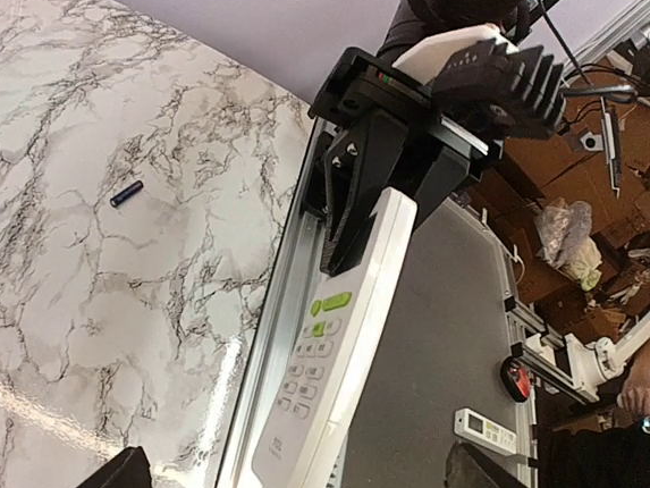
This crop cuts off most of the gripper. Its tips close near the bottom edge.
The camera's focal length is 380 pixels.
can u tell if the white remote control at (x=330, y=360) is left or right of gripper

Right.

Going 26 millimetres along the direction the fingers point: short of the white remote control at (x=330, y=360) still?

Yes.

